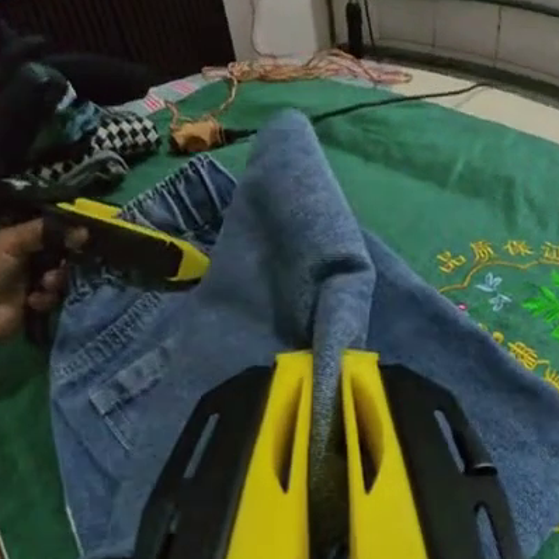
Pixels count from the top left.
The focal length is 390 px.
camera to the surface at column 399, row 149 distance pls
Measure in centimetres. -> 57.9 centimetres
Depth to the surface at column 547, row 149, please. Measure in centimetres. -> 51.2 centimetres
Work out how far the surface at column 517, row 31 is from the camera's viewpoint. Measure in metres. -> 1.071 metres
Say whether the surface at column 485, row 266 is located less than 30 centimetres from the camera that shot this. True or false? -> false
